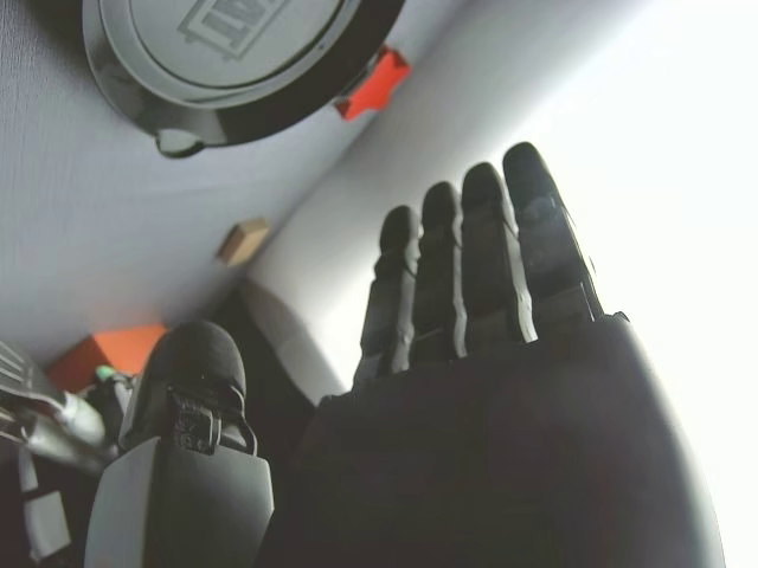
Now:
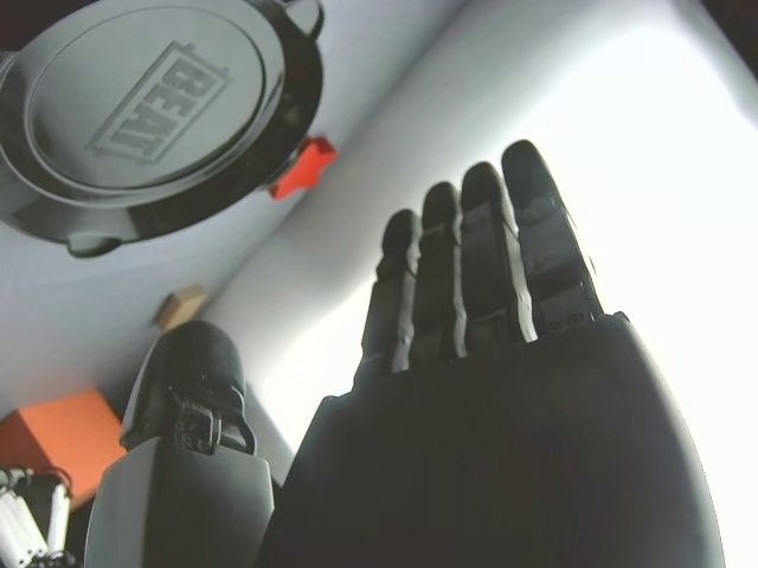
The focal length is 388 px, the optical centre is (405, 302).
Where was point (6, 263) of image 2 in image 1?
[95, 164]
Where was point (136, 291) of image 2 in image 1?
[207, 216]
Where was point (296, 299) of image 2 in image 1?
[355, 237]
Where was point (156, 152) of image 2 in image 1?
[242, 44]
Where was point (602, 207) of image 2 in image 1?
[697, 129]
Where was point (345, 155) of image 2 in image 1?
[415, 75]
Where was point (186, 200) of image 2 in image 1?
[265, 108]
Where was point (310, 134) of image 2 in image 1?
[388, 42]
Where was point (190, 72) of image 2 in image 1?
out of view
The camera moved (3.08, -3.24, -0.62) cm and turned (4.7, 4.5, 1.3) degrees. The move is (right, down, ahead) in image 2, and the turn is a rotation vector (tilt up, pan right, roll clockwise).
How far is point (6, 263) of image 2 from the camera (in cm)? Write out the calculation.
Match in image 1: (95, 164)
Lens distortion: too large to triangulate
Estimated depth: about 20.1 cm
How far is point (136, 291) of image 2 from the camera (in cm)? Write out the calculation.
Match in image 1: (207, 216)
Lens distortion: small
Corrected for the turn = (207, 216) rotated by (-4.7, -4.5, -1.3) degrees = (169, 251)
Shift in y = 251 - 291 = -40 px
Pixels from centre = 251 - 302 = -51 px
Depth = (focal length * move down - pixels from centre * move ahead) / shift = (388 * (-3.24) - (-51) * (-0.62)) / (-40) = (-1257.12 - 31.62) / (-40) = -1288.74 / (-40) = 32.2 cm
